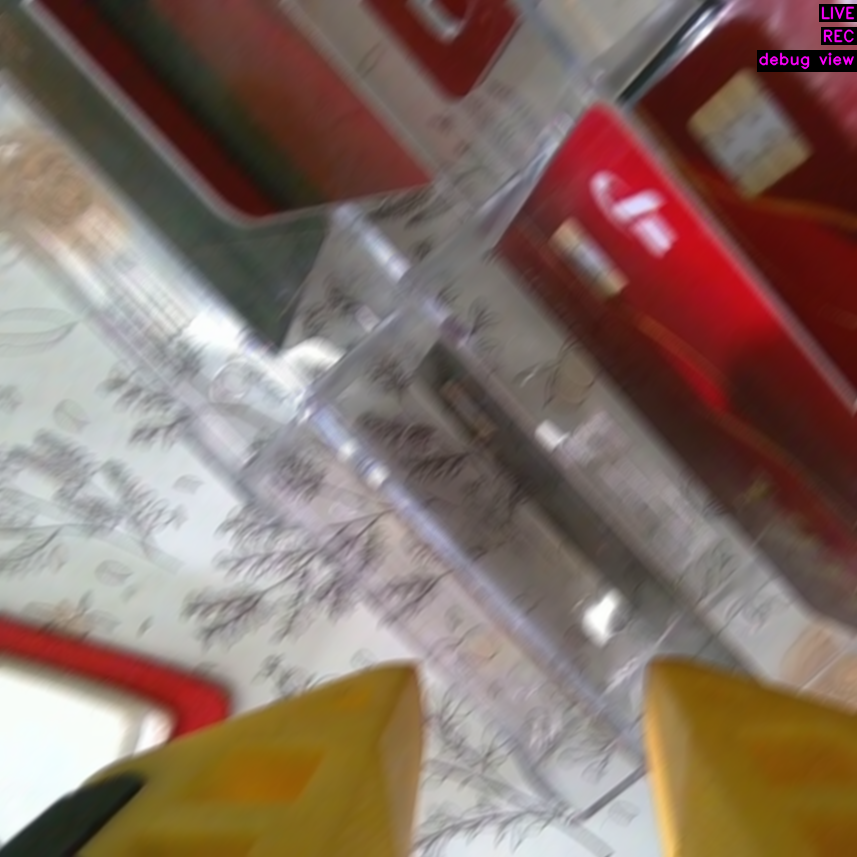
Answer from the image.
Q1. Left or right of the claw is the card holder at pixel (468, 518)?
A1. left

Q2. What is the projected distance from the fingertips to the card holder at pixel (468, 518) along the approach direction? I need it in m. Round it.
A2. approx. 0.07 metres

